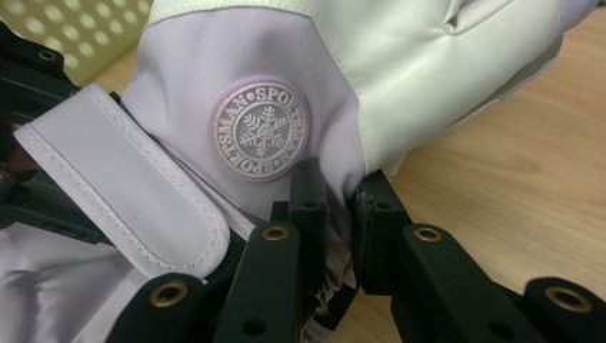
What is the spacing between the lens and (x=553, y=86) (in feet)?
0.624

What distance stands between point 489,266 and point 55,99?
0.630 ft

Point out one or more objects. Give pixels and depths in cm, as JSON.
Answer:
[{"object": "round badge", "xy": [262, 127], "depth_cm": 8.5}]

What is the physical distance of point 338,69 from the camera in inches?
3.36

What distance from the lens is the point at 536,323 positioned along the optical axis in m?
0.053

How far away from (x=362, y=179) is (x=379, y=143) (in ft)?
0.039

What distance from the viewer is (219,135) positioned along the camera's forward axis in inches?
3.25

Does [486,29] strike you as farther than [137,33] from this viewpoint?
No

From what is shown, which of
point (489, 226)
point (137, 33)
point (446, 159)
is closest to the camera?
point (489, 226)

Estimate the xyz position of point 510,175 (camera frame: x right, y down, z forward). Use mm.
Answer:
(113, 2, 167)

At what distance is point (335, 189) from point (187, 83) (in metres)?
0.050

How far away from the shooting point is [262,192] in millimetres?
93

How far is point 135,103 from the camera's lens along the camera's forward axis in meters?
0.084

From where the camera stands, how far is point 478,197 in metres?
0.164

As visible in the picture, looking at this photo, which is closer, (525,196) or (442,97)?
(442,97)

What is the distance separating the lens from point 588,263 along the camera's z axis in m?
0.142

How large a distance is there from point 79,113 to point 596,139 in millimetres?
237

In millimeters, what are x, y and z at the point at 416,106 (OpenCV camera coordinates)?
(32, -18, 87)
